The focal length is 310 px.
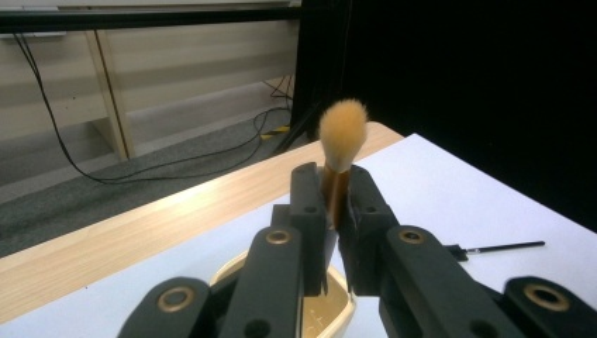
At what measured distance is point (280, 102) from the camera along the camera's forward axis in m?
2.109

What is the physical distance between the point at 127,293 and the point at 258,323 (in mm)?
313

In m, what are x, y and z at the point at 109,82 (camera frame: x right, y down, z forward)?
(-0.751, -0.341, 1.197)

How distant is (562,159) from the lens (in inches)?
33.76

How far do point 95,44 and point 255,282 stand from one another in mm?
1347

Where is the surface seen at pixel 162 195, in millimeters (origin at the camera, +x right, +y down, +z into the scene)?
(-596, 114, 1328)

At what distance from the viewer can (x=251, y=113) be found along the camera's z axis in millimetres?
1958

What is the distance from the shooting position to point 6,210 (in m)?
1.156

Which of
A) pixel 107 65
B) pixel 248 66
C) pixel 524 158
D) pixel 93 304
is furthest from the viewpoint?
pixel 248 66

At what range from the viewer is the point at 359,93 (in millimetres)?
1416

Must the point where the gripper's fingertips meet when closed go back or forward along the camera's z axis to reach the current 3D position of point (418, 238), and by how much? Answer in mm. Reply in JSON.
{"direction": "back", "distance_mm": 44}

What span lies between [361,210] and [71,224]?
1.403 meters

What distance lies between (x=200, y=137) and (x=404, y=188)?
4.662ft

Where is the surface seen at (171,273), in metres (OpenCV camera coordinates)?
(-0.134, 0.110, 0.319)

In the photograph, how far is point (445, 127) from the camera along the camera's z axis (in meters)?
1.113

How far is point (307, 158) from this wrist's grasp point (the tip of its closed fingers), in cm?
43.9

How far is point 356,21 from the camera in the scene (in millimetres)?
1288

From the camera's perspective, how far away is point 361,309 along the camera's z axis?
321mm

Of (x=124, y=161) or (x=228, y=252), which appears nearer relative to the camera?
(x=228, y=252)

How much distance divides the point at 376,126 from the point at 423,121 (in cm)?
60.0

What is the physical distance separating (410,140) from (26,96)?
4.036 ft

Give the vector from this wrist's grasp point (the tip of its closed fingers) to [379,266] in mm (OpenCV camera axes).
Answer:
(11, 17, -36)

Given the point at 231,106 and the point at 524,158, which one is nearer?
the point at 524,158

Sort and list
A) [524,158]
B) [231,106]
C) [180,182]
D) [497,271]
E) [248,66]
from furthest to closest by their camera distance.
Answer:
[231,106] → [248,66] → [180,182] → [524,158] → [497,271]

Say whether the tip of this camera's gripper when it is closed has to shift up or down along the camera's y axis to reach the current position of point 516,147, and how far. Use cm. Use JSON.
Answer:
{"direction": "up", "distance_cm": 7.5}

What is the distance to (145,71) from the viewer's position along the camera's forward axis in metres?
1.272
